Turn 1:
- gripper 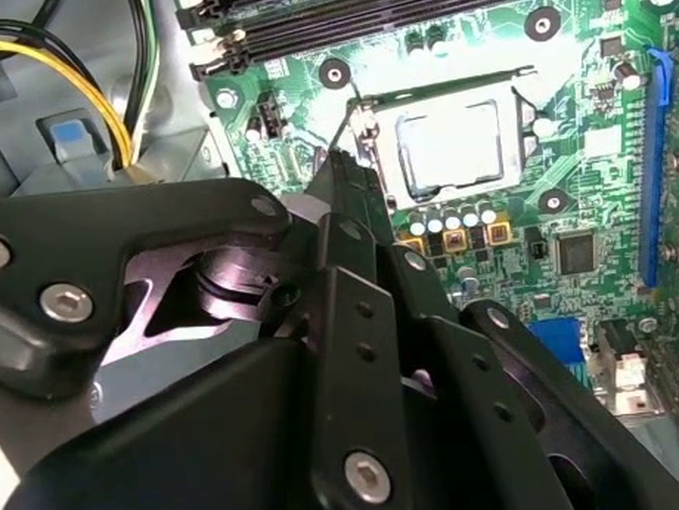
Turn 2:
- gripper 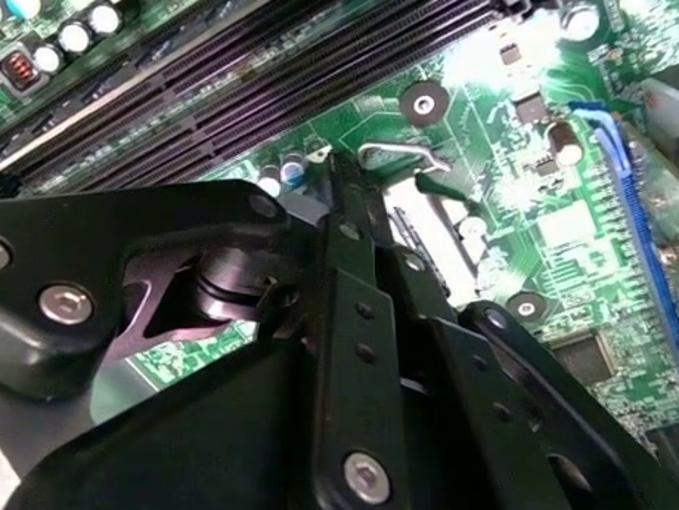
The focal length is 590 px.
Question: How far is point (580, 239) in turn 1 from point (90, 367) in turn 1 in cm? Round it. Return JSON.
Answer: {"estimate_cm": 23}

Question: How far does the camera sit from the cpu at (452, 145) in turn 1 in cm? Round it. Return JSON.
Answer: {"estimate_cm": 23}

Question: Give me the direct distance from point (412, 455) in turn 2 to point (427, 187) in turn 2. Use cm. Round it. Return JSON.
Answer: {"estimate_cm": 9}

